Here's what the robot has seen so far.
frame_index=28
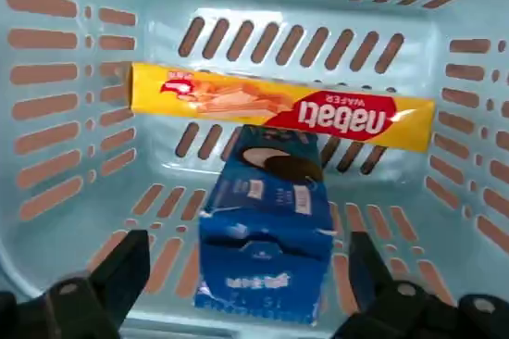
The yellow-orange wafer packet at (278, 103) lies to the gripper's right.
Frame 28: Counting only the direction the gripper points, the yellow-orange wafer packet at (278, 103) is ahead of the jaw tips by 0.075 meters.
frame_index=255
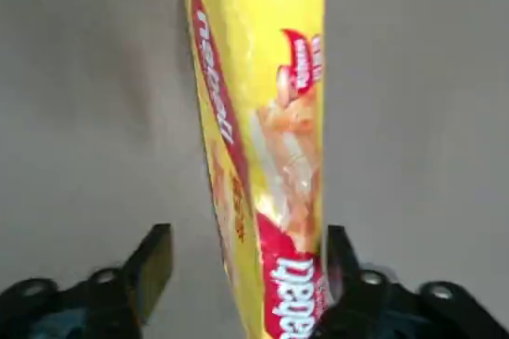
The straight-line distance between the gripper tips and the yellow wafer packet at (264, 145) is 0.062 meters.
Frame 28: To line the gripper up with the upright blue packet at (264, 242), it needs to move 0.006 meters right.
